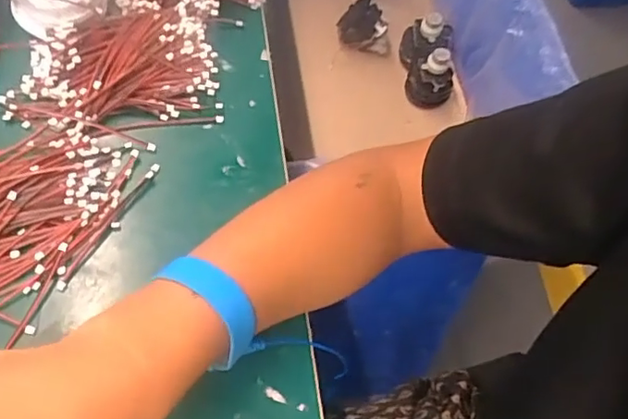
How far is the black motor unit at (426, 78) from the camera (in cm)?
84.8
